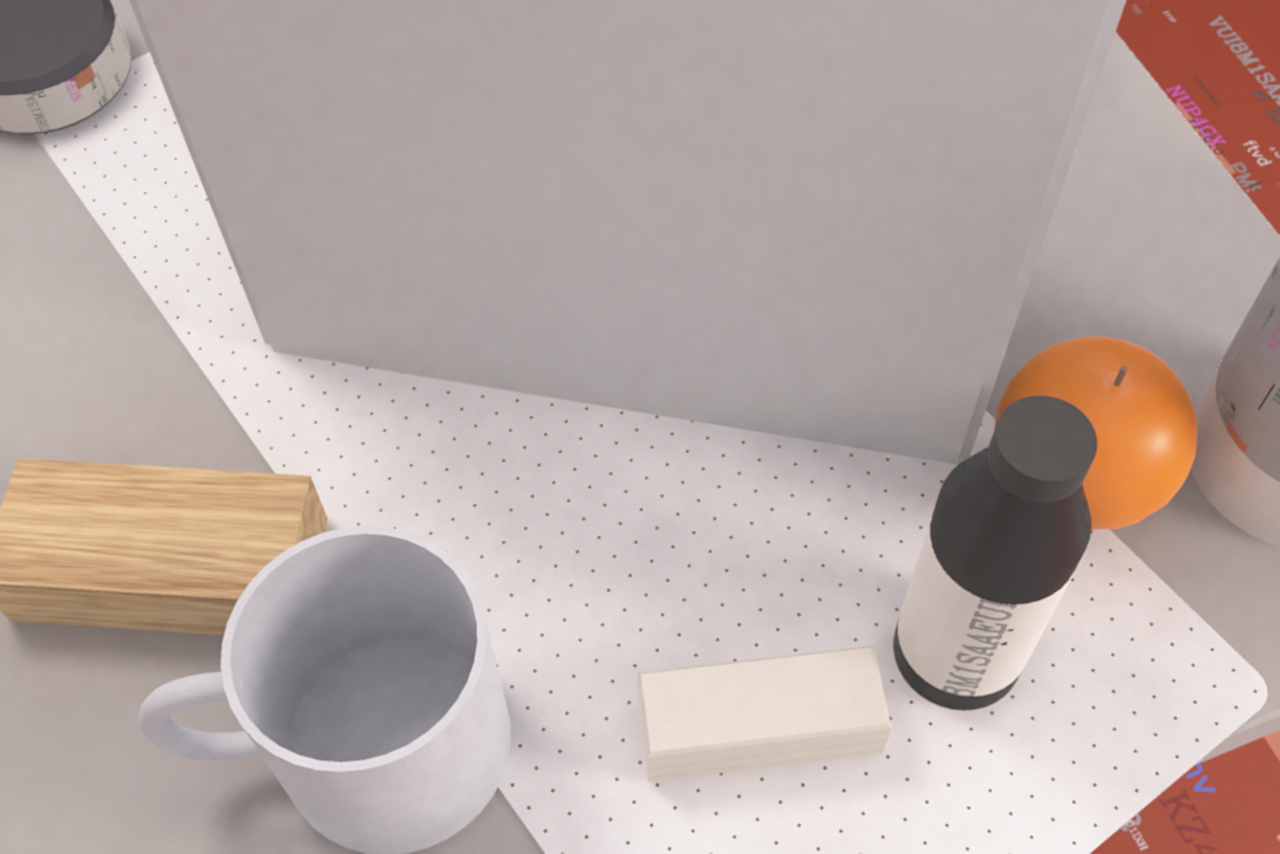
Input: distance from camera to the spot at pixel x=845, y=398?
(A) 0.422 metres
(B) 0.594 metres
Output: (B) 0.594 metres
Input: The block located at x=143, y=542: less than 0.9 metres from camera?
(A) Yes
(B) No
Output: (A) Yes
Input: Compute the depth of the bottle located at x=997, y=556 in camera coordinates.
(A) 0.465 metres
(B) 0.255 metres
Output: (A) 0.465 metres
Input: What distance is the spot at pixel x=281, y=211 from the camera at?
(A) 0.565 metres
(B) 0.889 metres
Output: (A) 0.565 metres
